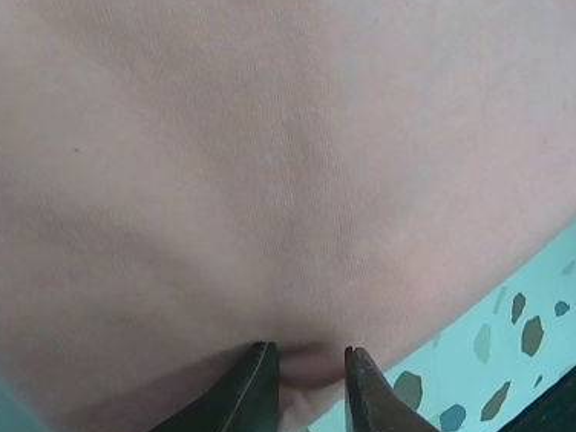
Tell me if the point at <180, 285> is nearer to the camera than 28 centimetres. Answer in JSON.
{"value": true}
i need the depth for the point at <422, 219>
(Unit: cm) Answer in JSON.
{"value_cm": 16.1}
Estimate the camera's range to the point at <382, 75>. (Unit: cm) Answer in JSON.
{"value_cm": 14.3}
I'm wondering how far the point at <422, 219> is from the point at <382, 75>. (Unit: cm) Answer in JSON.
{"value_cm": 4.1}
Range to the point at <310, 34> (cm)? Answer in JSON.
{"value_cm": 13.0}
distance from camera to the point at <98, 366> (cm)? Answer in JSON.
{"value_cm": 12.0}
